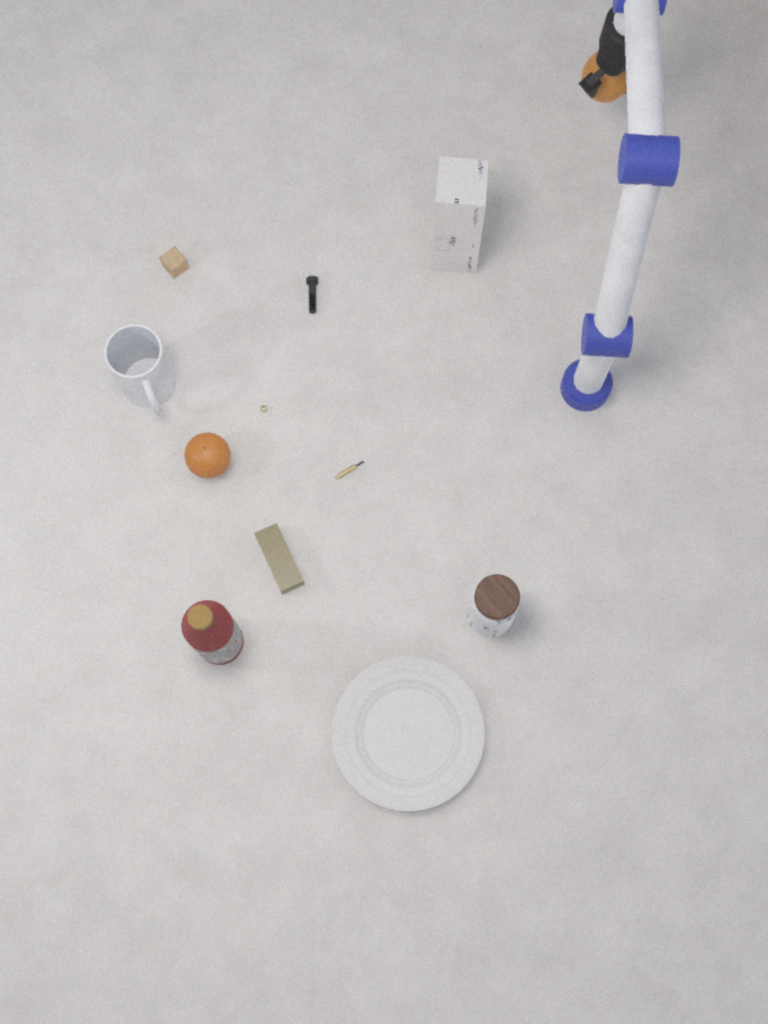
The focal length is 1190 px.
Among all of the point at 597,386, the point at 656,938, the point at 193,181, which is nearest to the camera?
the point at 656,938

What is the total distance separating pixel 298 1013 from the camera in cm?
149.9

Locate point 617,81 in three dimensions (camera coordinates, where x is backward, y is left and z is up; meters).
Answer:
(-1.638, -0.321, 0.593)

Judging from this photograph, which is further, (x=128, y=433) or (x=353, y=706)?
(x=128, y=433)

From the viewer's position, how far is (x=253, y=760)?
1.585 meters

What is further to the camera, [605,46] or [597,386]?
[597,386]

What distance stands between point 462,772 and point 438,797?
0.045 metres

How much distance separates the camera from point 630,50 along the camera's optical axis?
1.391m

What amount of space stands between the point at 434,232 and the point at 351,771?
74.9 cm

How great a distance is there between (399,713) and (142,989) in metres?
0.476

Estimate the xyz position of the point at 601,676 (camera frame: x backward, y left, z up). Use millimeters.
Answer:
(-1612, -295, -223)

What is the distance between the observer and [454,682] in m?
1.597

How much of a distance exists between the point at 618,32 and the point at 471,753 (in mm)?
952

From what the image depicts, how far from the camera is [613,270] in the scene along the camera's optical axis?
56.51 inches

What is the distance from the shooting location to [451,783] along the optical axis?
61.47 inches

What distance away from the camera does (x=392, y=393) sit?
172.6 centimetres

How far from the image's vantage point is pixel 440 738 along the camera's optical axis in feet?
5.206

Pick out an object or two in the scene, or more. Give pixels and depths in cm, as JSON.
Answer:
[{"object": "plate", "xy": [408, 733], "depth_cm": 158.9}, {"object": "bottle", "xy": [212, 632], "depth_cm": 147.9}]
